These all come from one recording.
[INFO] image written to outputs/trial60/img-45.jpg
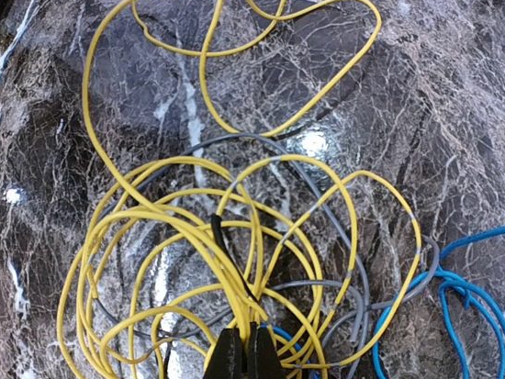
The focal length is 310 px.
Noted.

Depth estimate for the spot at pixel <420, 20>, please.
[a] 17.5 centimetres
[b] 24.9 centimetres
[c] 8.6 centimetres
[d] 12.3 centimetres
d
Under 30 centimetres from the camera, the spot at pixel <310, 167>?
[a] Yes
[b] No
a
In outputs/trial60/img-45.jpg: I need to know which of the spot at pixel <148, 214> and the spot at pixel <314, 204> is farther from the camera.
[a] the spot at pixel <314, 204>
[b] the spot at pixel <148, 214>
a
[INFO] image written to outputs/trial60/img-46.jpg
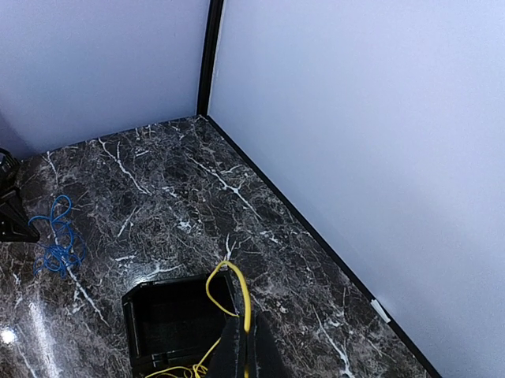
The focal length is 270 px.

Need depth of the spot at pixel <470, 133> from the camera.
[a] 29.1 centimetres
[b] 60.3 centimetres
a
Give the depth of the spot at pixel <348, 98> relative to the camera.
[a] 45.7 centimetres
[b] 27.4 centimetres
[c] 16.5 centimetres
a
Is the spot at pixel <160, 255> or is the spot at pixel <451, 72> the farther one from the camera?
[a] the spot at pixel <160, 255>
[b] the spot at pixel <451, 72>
a
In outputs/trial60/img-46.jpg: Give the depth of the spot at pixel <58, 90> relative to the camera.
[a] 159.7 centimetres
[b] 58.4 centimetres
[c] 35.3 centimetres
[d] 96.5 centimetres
b
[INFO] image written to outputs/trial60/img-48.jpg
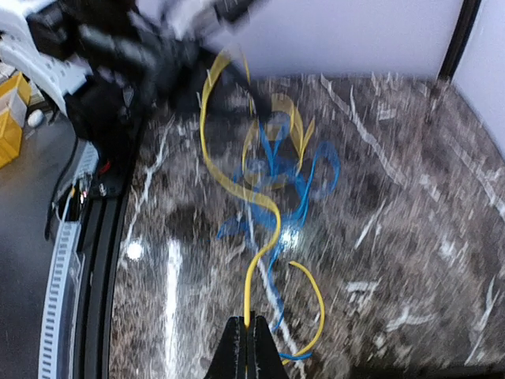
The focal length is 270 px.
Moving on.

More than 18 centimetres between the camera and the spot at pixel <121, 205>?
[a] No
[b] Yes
b
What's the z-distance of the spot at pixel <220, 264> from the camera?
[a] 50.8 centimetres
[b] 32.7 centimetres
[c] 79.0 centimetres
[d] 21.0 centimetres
b
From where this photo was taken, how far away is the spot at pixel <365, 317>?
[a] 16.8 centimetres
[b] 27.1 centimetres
b
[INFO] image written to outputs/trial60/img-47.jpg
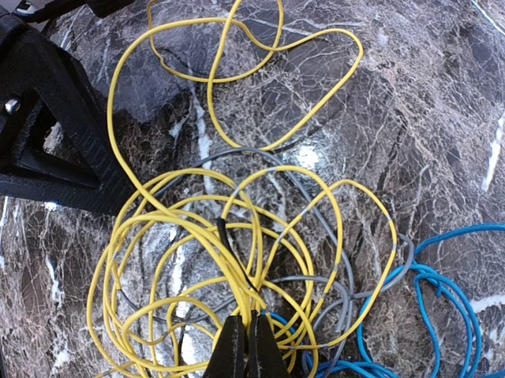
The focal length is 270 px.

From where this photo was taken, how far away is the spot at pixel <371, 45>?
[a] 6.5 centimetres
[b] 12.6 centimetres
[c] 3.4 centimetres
b
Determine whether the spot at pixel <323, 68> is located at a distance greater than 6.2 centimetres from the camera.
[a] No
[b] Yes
b
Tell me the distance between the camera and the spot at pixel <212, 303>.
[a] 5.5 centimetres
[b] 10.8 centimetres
b
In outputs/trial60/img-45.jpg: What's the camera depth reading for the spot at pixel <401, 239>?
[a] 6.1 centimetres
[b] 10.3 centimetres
b
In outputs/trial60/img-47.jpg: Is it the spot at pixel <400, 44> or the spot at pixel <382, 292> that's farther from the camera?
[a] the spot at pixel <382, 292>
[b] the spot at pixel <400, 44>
b
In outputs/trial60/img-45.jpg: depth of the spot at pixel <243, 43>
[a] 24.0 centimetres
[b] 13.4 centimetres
b
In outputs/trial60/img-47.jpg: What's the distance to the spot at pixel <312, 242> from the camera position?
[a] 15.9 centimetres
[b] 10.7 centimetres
b
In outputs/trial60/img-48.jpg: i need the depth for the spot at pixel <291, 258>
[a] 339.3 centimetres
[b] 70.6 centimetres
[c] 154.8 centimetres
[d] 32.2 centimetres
d
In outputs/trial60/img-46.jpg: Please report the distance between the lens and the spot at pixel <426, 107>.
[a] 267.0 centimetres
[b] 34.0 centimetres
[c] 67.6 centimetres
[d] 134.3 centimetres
b
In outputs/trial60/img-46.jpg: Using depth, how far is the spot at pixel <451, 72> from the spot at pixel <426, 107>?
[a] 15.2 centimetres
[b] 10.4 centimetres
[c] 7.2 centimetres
c
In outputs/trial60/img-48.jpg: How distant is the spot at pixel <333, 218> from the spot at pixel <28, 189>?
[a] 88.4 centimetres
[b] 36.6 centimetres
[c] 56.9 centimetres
c
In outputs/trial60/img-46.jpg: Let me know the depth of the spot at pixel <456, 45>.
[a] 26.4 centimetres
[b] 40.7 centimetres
a
